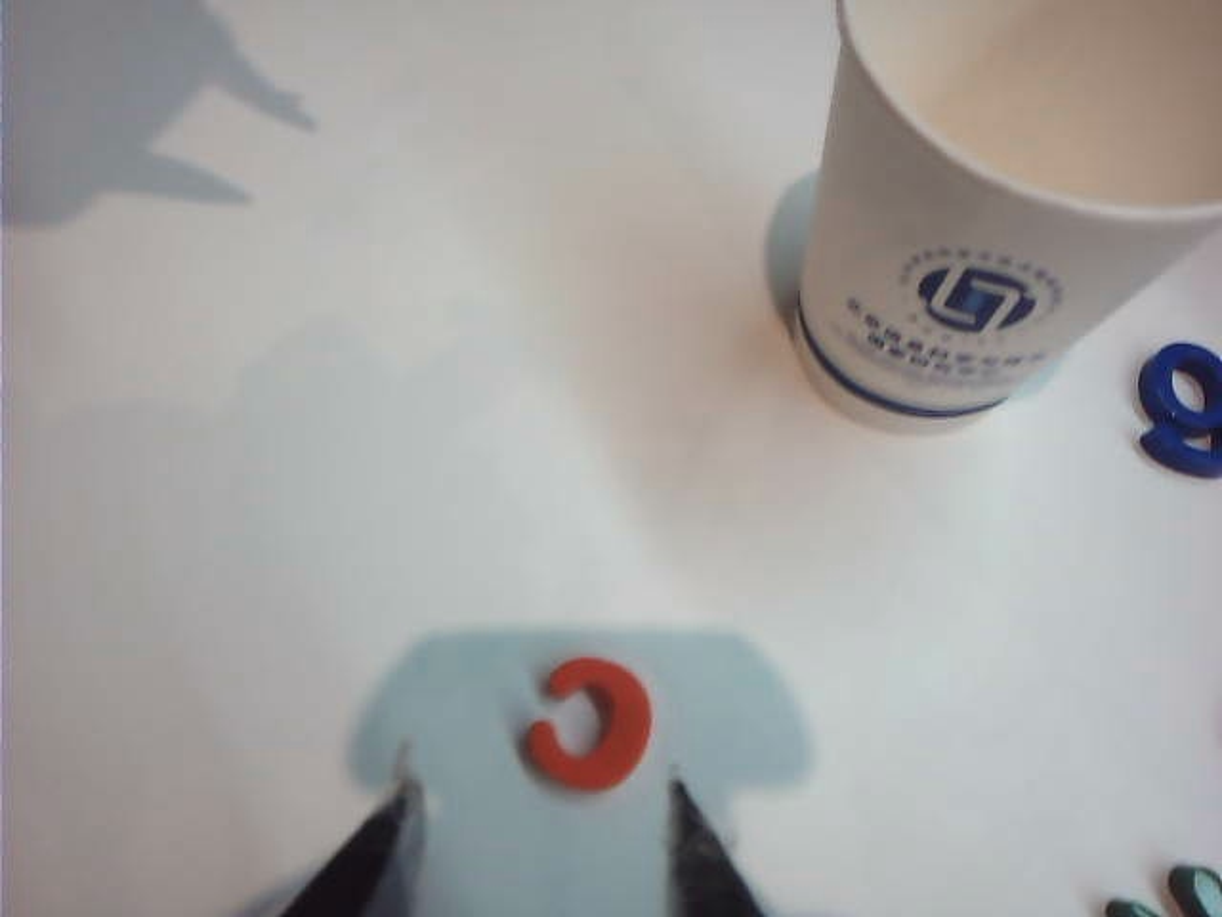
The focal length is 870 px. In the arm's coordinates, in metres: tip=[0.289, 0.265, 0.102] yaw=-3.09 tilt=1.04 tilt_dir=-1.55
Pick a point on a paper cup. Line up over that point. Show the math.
Paper cup: pixel (993, 213)
Spot straight below the gripper: (550, 844)
Error right in the picture ≈ 0.058 m
Error up in the picture ≈ 0.078 m
Picture right, in the arm's axes = (cos(yaw), sin(yaw)) = (cos(-3.09), sin(-3.09)) = (-0.999, -0.052)
Picture up, in the arm's axes = (-sin(yaw), cos(yaw)) = (0.052, -0.999)
Move = error right * picture right + error up * picture up = 0.058 * (-0.999, -0.052) + 0.078 * (0.052, -0.999) = (-0.054, -0.081) m
Target = tip + move = (0.289, 0.265) + (-0.054, -0.081) = (0.235, 0.184) m
Distance to move = sqrt((-0.054)^2 + (-0.081)^2) = 0.097 m
Already lined up (within 0.02 m)? 0.097 >= 0.02, so no
